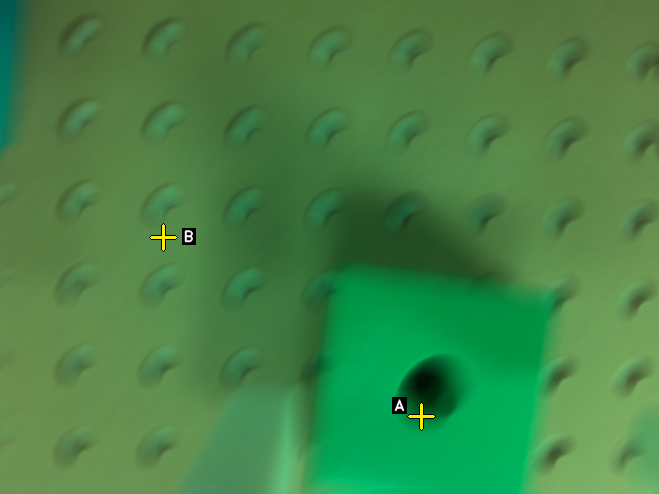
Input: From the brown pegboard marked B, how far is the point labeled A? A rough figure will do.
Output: About 15 centimeters.
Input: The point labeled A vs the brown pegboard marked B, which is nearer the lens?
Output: The point labeled A.
